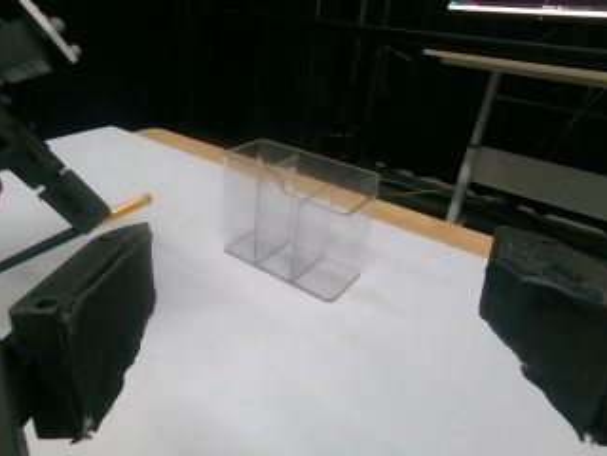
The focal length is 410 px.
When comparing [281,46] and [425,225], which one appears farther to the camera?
[281,46]

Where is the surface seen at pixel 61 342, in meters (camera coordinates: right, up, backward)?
(-0.037, -0.018, -0.060)

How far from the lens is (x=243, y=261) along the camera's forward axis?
0.395 meters

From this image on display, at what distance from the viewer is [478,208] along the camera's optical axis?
2.010 metres

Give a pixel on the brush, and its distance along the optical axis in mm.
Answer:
(124, 206), 281 mm

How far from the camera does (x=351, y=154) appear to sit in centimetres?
207.1

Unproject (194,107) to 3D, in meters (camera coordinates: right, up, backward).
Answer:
(-0.429, 0.473, -1.592)

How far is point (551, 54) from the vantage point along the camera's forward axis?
88.1 cm

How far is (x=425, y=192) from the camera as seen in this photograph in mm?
2121

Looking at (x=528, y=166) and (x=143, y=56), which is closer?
(x=143, y=56)

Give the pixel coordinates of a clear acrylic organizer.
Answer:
(298, 219)

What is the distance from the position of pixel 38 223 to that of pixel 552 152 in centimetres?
186.9

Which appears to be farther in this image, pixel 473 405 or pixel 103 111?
pixel 103 111

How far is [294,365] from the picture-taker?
29.1 centimetres

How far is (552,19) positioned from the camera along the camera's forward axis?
1356 millimetres

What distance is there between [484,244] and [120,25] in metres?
1.267

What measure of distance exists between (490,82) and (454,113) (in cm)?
51.6

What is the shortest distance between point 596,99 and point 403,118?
0.784 m

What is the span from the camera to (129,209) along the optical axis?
0.284 meters
